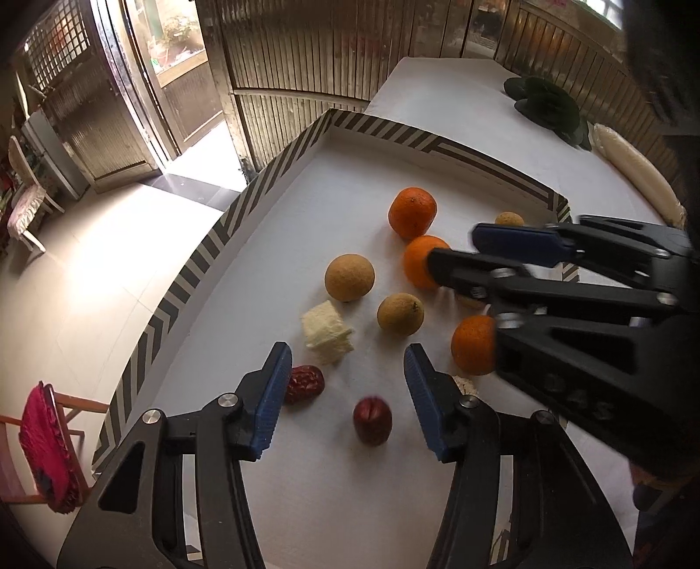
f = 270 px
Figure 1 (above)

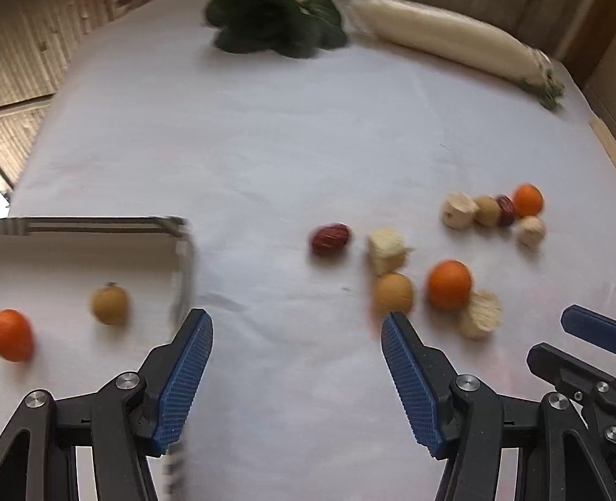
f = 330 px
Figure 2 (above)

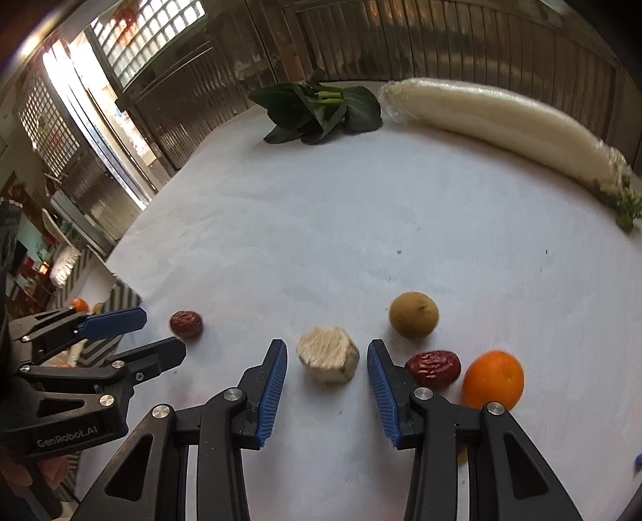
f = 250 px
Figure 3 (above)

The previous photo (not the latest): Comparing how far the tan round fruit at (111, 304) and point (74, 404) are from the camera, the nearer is point (74, 404).
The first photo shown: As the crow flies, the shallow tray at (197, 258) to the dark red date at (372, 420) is 5.0 in.
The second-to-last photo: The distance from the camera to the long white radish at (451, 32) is 12.9 in.
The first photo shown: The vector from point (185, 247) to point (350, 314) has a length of 49.7 in.
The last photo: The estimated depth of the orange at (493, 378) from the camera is 3.2 in.
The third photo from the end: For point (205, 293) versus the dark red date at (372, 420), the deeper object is point (205, 293).
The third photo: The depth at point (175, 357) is 4.9 in.
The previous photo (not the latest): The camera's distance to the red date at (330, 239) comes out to 8.2 in.
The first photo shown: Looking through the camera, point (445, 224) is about 7.3 in away.
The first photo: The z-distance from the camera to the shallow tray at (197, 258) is 5.3 in.
